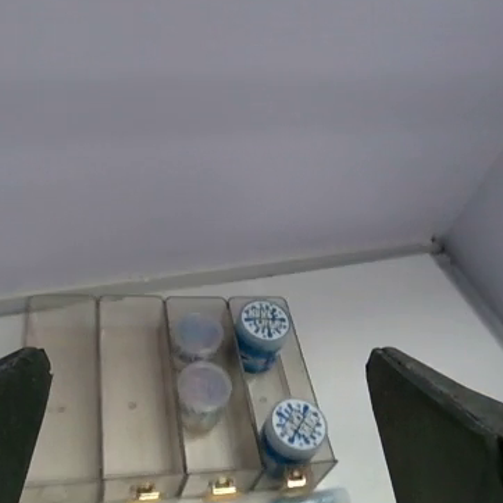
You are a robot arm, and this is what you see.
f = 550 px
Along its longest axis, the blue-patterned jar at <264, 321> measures 0.088 meters.
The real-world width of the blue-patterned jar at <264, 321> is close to 0.059 meters.
